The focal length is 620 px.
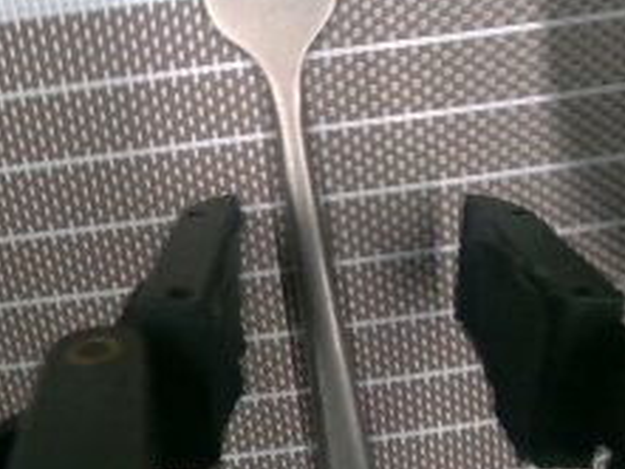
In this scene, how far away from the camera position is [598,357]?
0.236ft

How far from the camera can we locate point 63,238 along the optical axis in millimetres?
113

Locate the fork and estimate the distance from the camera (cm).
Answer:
[298, 170], 10.9 cm

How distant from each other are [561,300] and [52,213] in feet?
0.28

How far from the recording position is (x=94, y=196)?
11.0 cm

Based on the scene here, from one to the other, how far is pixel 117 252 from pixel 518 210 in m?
0.07

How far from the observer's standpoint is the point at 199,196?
0.11 m

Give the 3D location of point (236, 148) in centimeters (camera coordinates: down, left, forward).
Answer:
(-1.6, 1.4, 10.9)

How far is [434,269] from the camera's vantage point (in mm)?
119

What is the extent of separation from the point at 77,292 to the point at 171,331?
0.182ft

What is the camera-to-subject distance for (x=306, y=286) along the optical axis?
11.5 cm

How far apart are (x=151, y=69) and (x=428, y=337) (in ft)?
0.24

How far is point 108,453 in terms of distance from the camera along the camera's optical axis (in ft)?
0.17

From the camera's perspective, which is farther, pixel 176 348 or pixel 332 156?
pixel 332 156

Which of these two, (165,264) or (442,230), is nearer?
(165,264)

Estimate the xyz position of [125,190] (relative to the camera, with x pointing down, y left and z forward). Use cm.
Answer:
(-0.8, 3.4, 11.0)

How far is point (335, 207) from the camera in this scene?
0.11 m

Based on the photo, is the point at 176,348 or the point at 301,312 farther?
the point at 301,312
